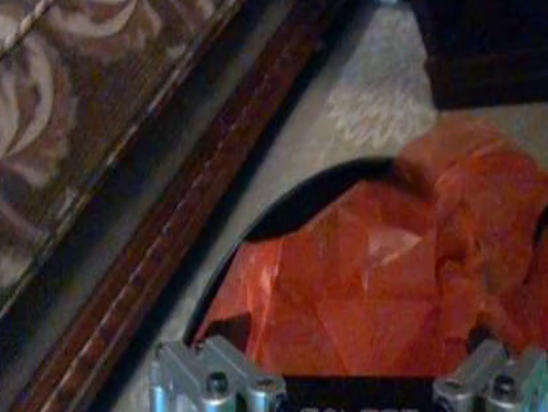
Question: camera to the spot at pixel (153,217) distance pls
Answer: It's roughly 30.1 inches from the lens.

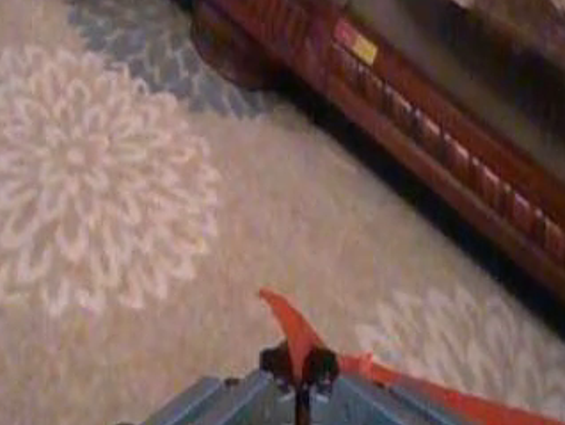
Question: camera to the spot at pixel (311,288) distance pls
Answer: It's roughly 25.6 inches from the lens.

